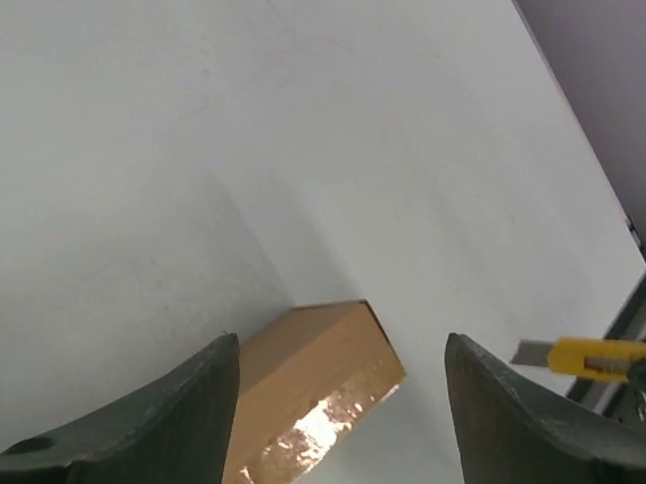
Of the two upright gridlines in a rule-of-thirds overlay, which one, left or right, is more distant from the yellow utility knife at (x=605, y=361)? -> left
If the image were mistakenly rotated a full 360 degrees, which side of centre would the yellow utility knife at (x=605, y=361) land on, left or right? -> right
